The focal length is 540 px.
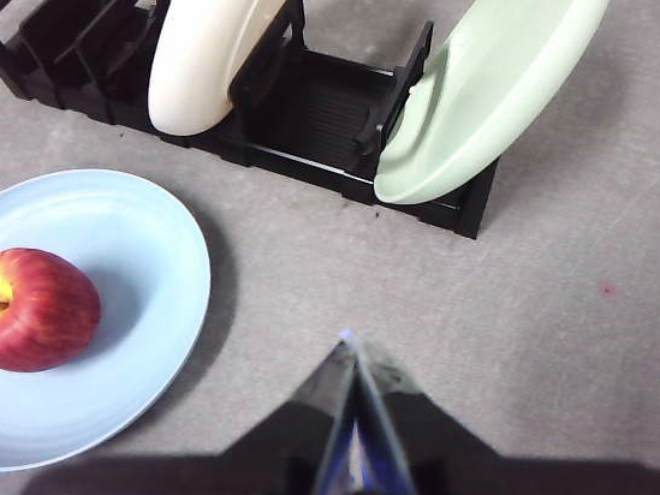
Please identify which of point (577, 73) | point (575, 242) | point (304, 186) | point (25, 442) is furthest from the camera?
point (577, 73)

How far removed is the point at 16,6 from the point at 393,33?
1.181 feet

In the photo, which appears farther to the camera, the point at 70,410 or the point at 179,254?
the point at 179,254

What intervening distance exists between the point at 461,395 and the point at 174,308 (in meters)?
0.19

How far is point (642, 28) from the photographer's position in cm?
45.5

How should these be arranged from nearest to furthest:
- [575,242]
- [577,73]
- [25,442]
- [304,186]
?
[25,442]
[575,242]
[304,186]
[577,73]

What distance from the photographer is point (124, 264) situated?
376mm

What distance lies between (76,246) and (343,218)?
0.19 meters

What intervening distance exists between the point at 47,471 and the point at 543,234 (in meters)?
0.34

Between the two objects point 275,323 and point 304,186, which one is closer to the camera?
point 275,323

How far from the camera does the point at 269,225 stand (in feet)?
1.29

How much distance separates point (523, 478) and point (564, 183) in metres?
0.37

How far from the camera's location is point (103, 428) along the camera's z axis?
12.36 inches

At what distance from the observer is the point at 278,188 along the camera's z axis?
408mm

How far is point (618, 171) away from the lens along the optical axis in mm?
388

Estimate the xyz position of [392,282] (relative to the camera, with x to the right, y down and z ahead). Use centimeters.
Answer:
(4.2, 2.4, 36.2)

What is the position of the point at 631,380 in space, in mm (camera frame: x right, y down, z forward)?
(180, 80, 317)

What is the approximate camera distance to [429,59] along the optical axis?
460 mm

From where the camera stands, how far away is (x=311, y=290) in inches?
14.37

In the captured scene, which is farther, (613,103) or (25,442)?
(613,103)

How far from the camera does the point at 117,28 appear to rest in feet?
1.44

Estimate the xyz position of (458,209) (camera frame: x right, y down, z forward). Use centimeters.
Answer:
(8.5, -2.5, 35.6)

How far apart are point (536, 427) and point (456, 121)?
0.638 feet
